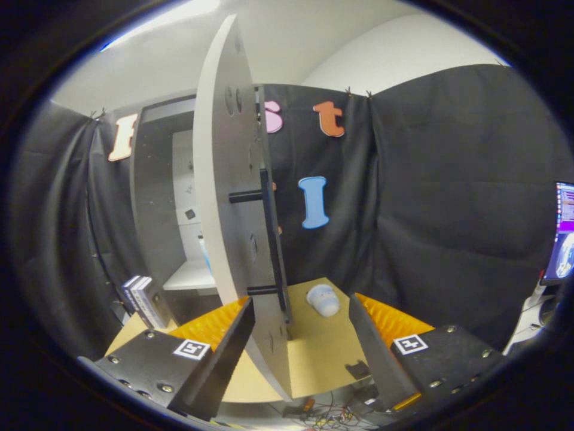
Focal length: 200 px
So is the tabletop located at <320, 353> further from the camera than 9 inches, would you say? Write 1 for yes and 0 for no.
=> 1
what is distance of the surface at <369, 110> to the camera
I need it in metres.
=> 1.024
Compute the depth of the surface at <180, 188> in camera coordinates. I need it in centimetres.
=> 70.2
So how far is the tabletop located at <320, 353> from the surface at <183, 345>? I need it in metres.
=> 0.641
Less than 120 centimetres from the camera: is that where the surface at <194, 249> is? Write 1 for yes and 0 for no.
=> 1
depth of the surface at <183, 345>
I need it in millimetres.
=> 65
